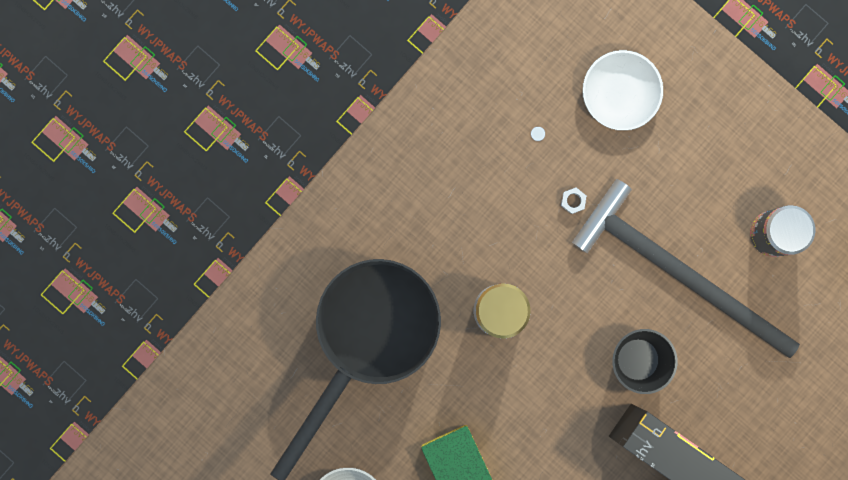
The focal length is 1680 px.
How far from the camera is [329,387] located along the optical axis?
227.5 cm

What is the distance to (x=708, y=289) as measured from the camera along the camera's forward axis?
2352 mm

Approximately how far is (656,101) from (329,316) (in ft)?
1.807

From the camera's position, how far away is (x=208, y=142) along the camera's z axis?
10.110 feet

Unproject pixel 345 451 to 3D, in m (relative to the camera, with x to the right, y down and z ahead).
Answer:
(-0.111, 0.298, 2.368)

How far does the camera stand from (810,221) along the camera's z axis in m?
2.258

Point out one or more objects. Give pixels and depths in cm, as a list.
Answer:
- can [782,231]: 225.8 cm

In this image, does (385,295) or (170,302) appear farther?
(170,302)

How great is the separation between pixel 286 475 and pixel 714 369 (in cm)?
62.1

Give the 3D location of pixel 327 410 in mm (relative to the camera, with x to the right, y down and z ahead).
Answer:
(-130, 230, 2269)

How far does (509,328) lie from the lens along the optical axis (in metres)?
2.265

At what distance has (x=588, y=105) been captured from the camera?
2357 mm

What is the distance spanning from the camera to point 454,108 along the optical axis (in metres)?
2.387

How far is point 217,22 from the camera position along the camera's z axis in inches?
121.65

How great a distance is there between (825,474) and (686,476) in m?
0.283

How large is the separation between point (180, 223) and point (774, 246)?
1228mm

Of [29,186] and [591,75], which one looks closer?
[591,75]
